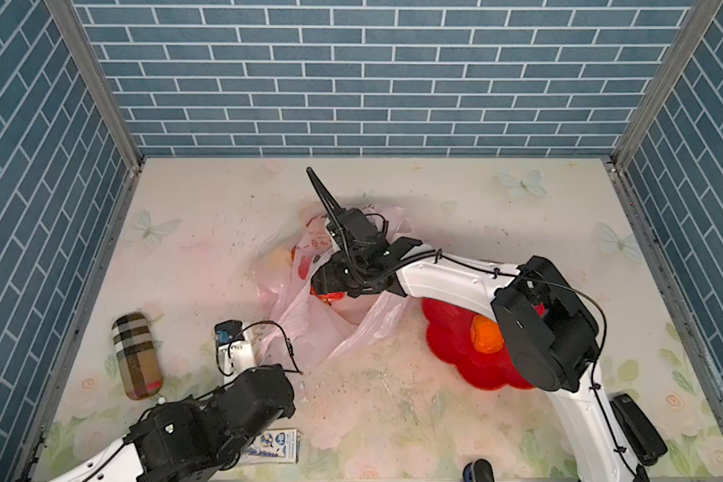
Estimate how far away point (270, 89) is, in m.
1.119
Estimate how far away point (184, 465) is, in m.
0.525
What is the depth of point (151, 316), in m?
0.961
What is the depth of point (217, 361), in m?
0.660
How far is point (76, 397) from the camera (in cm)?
87.9
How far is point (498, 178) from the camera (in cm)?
120.9
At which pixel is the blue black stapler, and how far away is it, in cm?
(480, 469), 75.8 cm
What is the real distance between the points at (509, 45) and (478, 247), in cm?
41.9
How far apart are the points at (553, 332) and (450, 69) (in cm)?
65.6
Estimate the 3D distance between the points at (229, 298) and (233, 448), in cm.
43.6
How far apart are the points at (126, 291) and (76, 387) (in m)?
0.193
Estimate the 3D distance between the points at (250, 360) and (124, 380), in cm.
31.5
